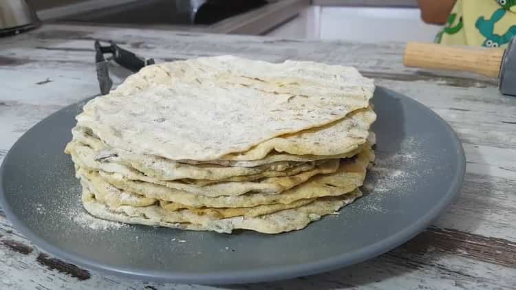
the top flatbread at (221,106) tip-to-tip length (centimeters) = 18.0
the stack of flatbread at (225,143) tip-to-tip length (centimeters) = 16.6
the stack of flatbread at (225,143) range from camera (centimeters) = 37.6
